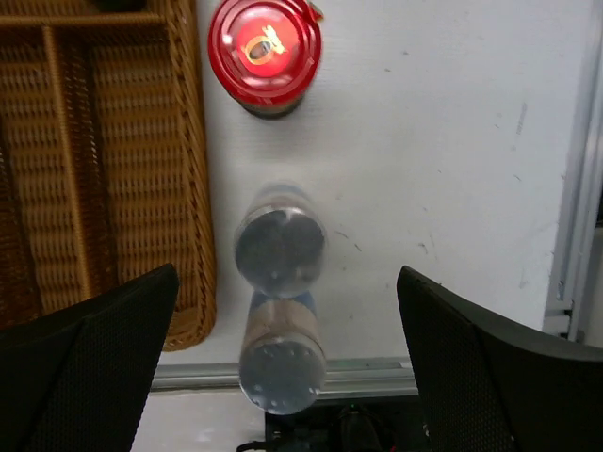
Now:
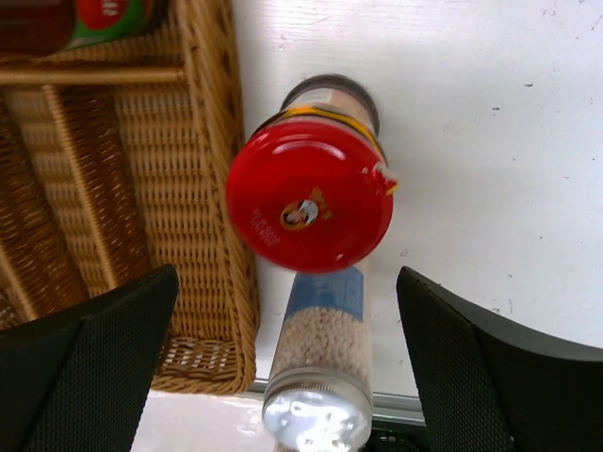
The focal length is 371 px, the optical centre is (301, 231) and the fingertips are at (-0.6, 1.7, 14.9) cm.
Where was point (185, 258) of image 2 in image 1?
[157, 247]
